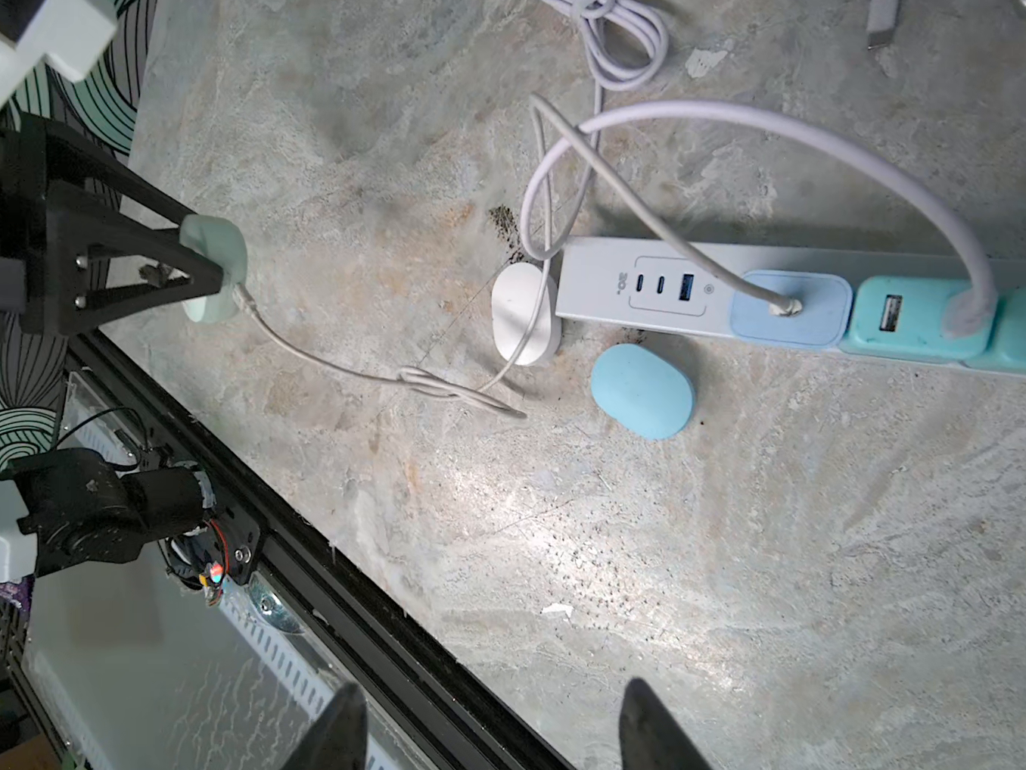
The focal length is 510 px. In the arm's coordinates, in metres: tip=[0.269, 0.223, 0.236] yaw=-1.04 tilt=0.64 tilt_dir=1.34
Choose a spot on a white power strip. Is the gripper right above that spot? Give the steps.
White power strip: pixel (629, 284)
Going straight down, the gripper lands at: (672, 498)
Offset right in the image ~ -0.020 m
Offset up in the image ~ 0.112 m
Image right, in the arm's axes = (cos(yaw), sin(yaw)) = (cos(-1.04), sin(-1.04)) = (0.506, -0.862)
Image up, in the arm's axes = (-sin(yaw), cos(yaw)) = (0.862, 0.506)
Move = offset right * image right + offset up * image up = -0.020 * (0.506, -0.862) + 0.112 * (0.862, 0.506) = (0.086, 0.074) m
New position = tip + move = (0.269, 0.223) + (0.086, 0.074) = (0.355, 0.297) m
Distance to move = sqrt(0.086**2 + 0.074**2) = 0.113 m
Lined up (within 0.02 m)? 0.113 >= 0.02, so no
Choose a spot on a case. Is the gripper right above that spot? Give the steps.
Case: pixel (213, 244)
Going straight down, the gripper lands at: (672, 498)
Offset right in the image ~ -0.223 m
Offset up in the image ~ 0.132 m
Image right, in the arm's axes = (cos(yaw), sin(yaw)) = (cos(-1.04), sin(-1.04)) = (0.506, -0.862)
Image up, in the arm's axes = (-sin(yaw), cos(yaw)) = (0.862, 0.506)
Move = offset right * image right + offset up * image up = -0.223 * (0.506, -0.862) + 0.132 * (0.862, 0.506) = (0.001, 0.259) m
New position = tip + move = (0.269, 0.223) + (0.001, 0.259) = (0.270, 0.482) m
Distance to move = sqrt(0.001**2 + 0.259**2) = 0.259 m
Lined up (within 0.02 m)? 0.259 >= 0.02, so no
